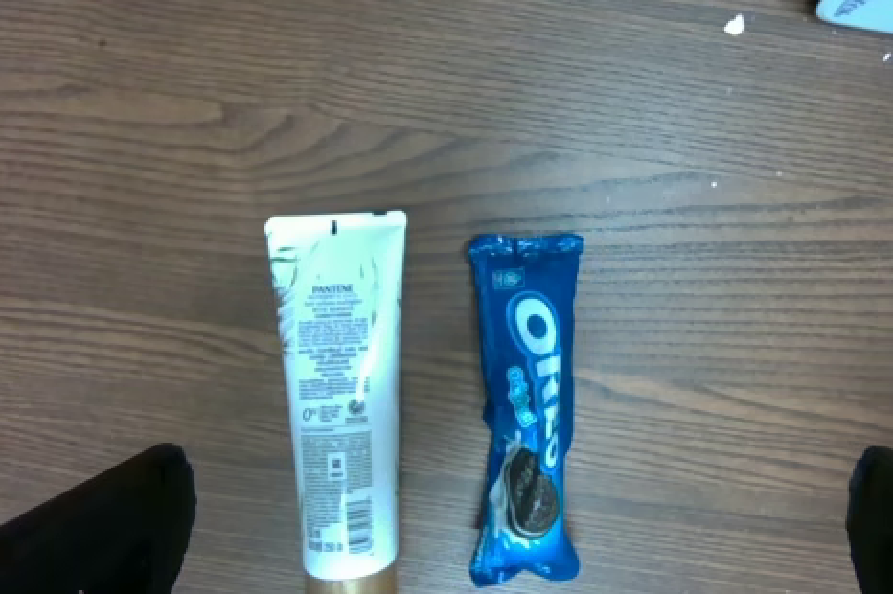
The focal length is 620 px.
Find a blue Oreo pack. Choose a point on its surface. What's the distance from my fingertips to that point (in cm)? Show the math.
Where the fingertips would meet: pixel (507, 483), depth: about 9.5 cm
Blue Oreo pack: pixel (524, 269), depth: about 32.8 cm
Ahead = object depth - fingertip depth = 32.8 - 9.5 = 23.3 cm
Right of the fingertips: about 0.6 cm
Down from the fingertips: about -3.1 cm
Straight-line distance = sqrt(ahead^2 + right^2 + down^2) = sqrt(23.3^2 + 0.6^2 + (-3.1)^2) = 23.5 cm
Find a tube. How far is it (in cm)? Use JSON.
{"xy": [338, 251], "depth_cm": 33.8}
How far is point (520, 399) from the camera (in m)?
0.320
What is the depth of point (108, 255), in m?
0.348
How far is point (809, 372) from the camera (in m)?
0.361
